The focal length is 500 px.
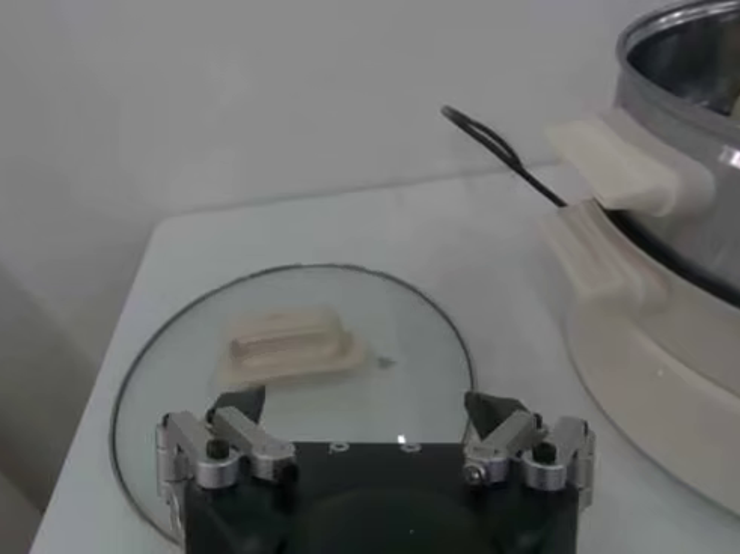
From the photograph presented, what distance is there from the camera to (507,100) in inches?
22.55

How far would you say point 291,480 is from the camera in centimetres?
14.8

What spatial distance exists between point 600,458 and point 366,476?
247 mm

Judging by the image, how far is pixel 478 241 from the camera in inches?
20.66

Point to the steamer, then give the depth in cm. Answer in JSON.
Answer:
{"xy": [730, 166], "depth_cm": 21.8}

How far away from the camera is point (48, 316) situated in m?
0.65

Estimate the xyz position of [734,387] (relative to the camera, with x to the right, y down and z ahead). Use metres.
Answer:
(0.184, 0.056, 0.260)

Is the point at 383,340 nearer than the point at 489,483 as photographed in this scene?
No

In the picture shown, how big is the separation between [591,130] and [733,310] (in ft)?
0.37

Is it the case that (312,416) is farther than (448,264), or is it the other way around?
(448,264)

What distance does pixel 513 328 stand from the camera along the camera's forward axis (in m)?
0.43

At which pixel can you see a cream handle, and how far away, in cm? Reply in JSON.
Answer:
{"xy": [294, 347], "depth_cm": 36.6}

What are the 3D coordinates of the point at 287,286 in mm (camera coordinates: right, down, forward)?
(-81, 10, 477)

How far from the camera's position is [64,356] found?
69.1 cm

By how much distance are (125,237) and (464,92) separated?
17.34 inches

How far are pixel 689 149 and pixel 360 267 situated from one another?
1.010 ft

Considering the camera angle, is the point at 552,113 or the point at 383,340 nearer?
the point at 383,340

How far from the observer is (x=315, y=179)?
60.0 centimetres

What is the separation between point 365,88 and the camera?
541mm
